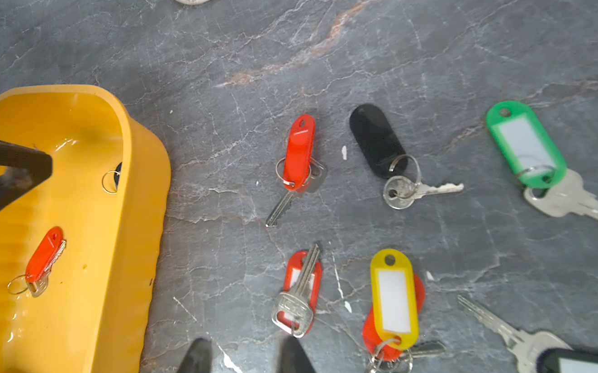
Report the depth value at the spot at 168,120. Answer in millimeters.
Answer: ~239 mm.
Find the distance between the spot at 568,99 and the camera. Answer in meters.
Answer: ~0.193 m.
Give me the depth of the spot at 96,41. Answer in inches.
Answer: ~10.5 in.
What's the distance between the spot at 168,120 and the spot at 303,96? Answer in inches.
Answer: ~4.5 in.
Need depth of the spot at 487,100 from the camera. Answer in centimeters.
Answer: ~20.0 cm.
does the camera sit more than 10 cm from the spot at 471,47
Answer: Yes.
